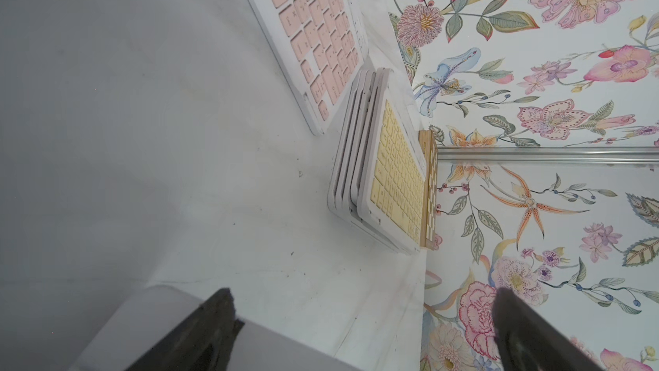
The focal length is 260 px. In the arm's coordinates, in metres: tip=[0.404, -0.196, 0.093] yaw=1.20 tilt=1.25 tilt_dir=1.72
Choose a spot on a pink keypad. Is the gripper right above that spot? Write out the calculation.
Pink keypad: at (309, 19)
Going straight down, the gripper lands at: (206, 272)
Gap right in the image ~ 0.079 m
Gap up in the image ~ 0.149 m
Image right, in the arm's axes = (cos(yaw), sin(yaw)) = (cos(1.20), sin(1.20)) = (0.362, 0.932)
Image up, in the arm's axes = (-sin(yaw), cos(yaw)) = (-0.932, 0.362)
Move = gap right * image right + gap up * image up = 0.079 * (0.362, 0.932) + 0.149 * (-0.932, 0.362) = (-0.110, 0.128) m
Target = tip + move = (0.404, -0.196) + (-0.110, 0.128) = (0.294, -0.068) m
Length of the move = sqrt((-0.110)**2 + 0.128**2) = 0.169 m
Lined up (within 0.02 m)? 0.169 >= 0.02, so no
